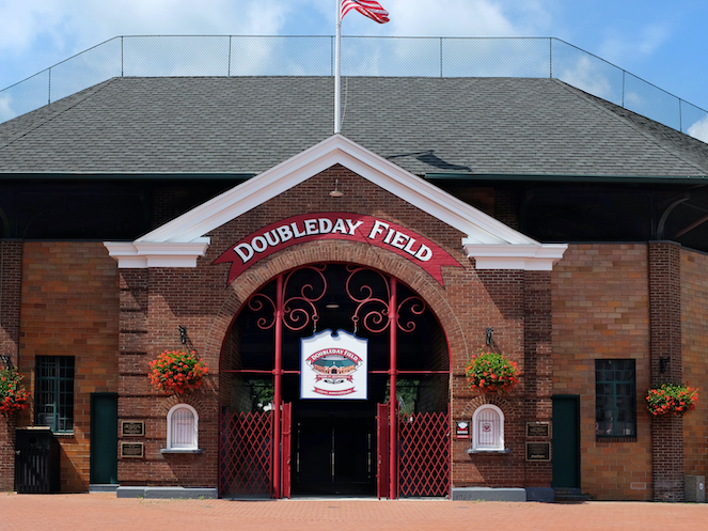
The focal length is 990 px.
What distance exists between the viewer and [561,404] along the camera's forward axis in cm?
2265

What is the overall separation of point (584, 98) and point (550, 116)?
213 cm

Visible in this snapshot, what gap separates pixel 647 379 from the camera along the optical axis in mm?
22630

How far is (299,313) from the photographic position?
75.6 ft

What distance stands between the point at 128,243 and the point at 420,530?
8.77 metres

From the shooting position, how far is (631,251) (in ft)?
75.4

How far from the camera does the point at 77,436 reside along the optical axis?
22.2 meters

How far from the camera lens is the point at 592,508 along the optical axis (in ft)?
65.4

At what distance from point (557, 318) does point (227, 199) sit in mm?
8057

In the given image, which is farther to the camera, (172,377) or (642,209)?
(642,209)

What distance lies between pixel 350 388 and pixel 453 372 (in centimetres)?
212

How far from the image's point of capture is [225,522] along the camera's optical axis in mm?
16104

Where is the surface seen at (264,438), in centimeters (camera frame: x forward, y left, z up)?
(2051, 186, -359)

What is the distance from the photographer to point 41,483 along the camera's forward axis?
2129cm

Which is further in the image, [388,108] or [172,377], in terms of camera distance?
[388,108]

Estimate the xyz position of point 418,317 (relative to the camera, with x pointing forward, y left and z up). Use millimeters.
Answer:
(26139, -1684, -1377)

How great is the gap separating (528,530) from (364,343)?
20.2ft

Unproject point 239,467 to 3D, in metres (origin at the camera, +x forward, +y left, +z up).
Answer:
(20.77, 2.40, -4.24)

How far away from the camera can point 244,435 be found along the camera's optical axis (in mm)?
20290

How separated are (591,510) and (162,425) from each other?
8.62 meters

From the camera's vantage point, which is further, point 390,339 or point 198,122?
point 198,122
